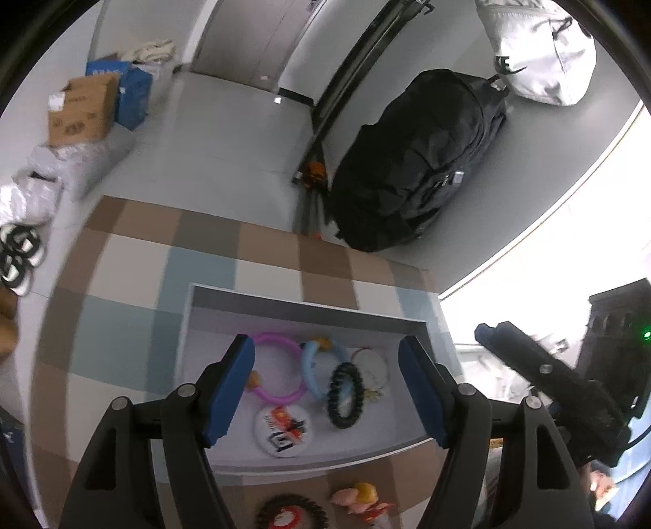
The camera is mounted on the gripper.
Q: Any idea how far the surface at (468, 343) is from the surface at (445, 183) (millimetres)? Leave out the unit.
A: 717
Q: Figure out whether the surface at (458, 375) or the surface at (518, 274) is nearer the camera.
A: surface at (458, 375)
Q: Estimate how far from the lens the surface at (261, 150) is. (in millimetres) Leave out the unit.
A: 1136
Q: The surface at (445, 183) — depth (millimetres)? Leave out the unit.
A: 387
